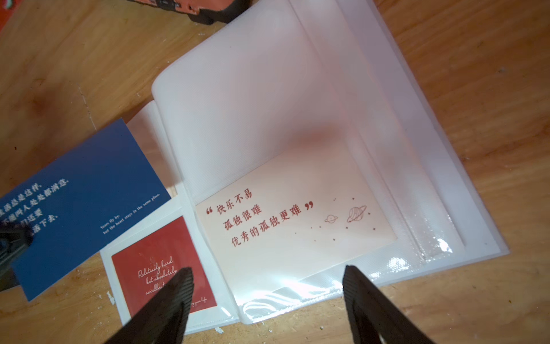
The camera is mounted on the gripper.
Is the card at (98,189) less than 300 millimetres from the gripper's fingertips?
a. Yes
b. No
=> a
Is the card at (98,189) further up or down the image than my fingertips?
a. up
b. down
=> a
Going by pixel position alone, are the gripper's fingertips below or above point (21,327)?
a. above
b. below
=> a
